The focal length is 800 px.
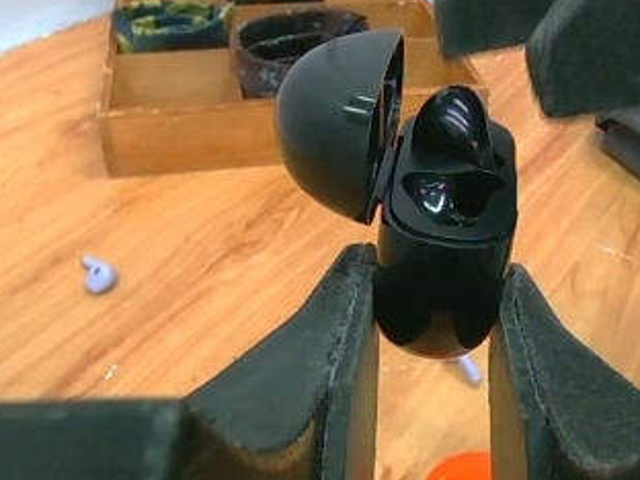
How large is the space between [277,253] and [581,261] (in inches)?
7.17

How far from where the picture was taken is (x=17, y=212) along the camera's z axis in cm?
52.4

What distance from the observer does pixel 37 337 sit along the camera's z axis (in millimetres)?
436

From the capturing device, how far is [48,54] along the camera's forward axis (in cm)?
71.1

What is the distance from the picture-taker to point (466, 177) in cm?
11.4

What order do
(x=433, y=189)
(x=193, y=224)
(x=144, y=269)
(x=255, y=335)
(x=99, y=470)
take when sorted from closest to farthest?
(x=99, y=470) → (x=433, y=189) → (x=255, y=335) → (x=144, y=269) → (x=193, y=224)

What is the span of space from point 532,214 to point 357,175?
1.391 ft

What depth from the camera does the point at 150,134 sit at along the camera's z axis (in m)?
0.537

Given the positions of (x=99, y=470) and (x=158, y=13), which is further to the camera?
(x=158, y=13)

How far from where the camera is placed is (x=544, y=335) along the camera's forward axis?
0.329 ft

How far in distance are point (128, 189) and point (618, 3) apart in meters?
0.476

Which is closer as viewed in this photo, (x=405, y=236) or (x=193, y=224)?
(x=405, y=236)

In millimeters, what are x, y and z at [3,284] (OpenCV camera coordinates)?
(-171, 23, 470)

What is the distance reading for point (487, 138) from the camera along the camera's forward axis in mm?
118

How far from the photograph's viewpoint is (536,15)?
14.7 centimetres

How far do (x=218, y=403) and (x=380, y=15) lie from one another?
0.640 metres

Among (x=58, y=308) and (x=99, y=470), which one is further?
(x=58, y=308)

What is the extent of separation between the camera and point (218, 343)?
428mm

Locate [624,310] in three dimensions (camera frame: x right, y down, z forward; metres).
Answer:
(0.171, 0.040, 0.435)

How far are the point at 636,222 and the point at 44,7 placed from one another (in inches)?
22.44

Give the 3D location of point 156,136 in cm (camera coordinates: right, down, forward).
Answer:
(-10.4, -6.8, 53.9)

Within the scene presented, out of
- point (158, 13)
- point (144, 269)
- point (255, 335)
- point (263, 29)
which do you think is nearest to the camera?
point (255, 335)

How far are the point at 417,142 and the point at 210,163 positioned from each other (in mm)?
447
